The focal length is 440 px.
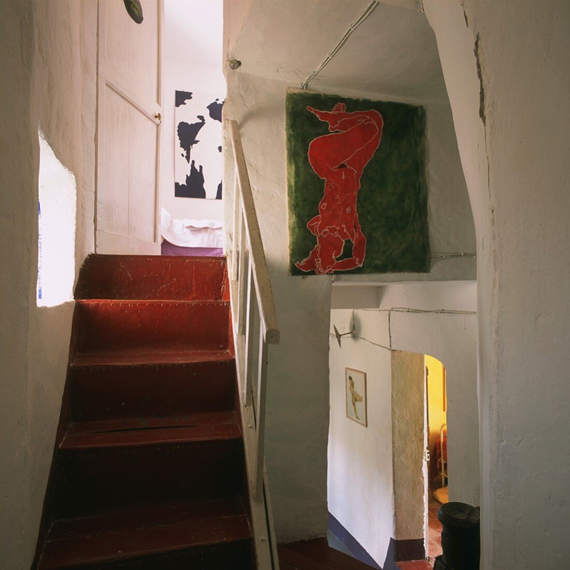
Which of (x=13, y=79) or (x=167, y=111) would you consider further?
(x=167, y=111)

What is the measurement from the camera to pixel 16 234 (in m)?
1.09

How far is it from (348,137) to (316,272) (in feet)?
2.64

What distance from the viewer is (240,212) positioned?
1868mm

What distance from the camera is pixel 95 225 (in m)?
2.49

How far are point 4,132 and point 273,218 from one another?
1.53 meters

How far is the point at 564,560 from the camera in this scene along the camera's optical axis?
3.25 feet

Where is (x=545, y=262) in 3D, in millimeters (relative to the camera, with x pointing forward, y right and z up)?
(1033, 618, 53)

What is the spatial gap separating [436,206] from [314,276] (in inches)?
34.8

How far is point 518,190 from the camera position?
1106 millimetres

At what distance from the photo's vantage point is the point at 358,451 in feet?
15.4

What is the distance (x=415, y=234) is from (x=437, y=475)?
15.1 feet

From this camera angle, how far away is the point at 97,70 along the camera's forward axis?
2.51m

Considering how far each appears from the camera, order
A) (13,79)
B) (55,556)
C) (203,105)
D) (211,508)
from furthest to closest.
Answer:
(203,105), (211,508), (55,556), (13,79)

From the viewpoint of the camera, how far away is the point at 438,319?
331 centimetres

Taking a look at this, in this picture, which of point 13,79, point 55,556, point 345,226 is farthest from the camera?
point 345,226

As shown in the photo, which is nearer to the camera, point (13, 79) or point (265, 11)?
point (13, 79)

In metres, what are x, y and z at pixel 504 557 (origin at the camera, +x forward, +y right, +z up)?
(1.14, 0.57, -0.71)

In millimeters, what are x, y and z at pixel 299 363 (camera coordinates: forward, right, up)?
(2414, 79, -436)

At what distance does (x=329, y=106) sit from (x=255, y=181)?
0.61 m

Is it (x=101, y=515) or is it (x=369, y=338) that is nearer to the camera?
(x=101, y=515)

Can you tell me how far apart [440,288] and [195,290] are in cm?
187

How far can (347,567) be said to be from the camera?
1.90 metres
